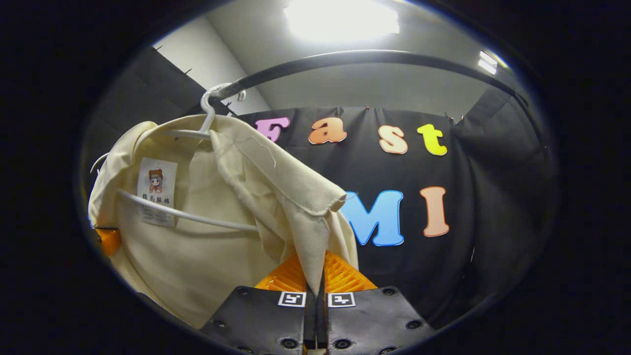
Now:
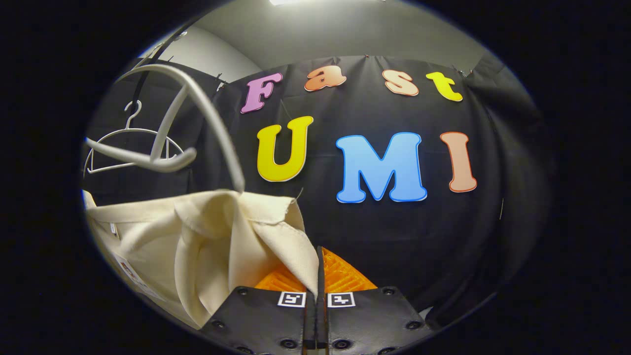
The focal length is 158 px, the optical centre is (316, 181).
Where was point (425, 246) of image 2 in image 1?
[402, 280]
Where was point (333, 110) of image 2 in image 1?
[332, 167]
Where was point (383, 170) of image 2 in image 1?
[369, 222]
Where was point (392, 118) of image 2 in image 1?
[381, 176]
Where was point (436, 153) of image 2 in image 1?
[414, 206]
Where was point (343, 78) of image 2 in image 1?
[344, 134]
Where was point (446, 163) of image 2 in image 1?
[423, 214]
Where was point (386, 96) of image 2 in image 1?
[379, 155]
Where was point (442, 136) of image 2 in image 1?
[422, 191]
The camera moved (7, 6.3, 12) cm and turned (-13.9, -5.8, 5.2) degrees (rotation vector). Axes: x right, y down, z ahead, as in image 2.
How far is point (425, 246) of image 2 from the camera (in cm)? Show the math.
Same point in image 1: (402, 280)
Lens distortion: too large to triangulate
Depth ≈ 46.4 cm
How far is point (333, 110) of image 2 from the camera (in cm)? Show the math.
Same point in image 1: (332, 167)
Lens distortion: too large to triangulate
Depth ≈ 63.0 cm
